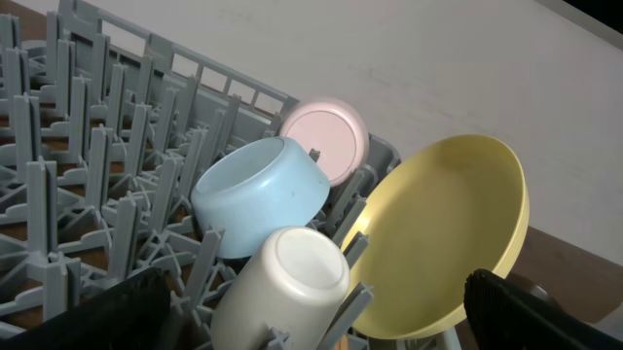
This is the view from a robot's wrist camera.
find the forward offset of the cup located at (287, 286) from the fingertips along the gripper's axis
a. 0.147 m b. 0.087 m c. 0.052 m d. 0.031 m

c

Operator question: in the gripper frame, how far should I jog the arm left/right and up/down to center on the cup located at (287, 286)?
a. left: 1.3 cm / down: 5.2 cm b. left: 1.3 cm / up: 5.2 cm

a

